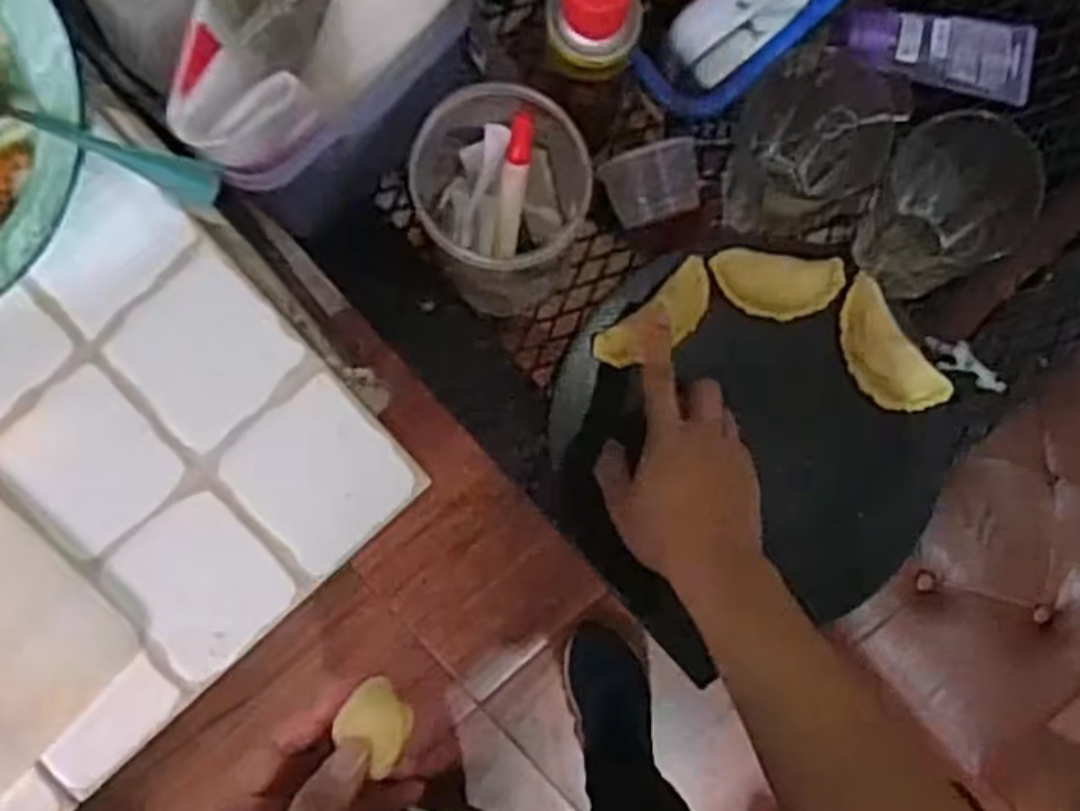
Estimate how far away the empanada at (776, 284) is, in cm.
64.0
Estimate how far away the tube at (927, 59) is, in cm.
64.5
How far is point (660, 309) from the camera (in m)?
0.622
